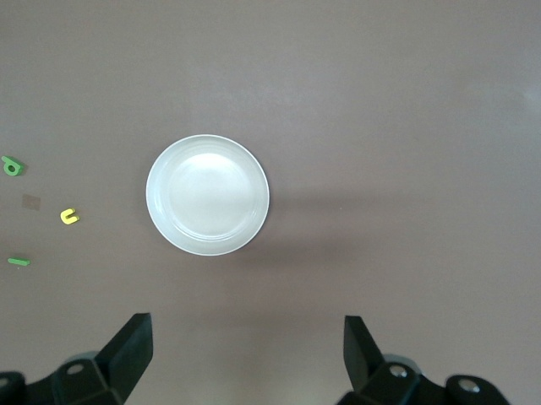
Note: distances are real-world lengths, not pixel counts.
Straight-line distance, pixel <205, 174> to pixel <405, 164>? Answer in a sentence.
Answer: It's about 0.330 m.
how far away is pixel <101, 213> from the camera in this shot
Answer in a sentence.
Answer: Its depth is about 0.555 m.
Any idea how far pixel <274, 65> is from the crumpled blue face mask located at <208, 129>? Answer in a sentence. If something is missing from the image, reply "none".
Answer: none
Where in the image do you see an empty beige plate, and how far from the camera (in m)? If something is missing from the image, reply "none".
Answer: <207, 194>, 0.545 m
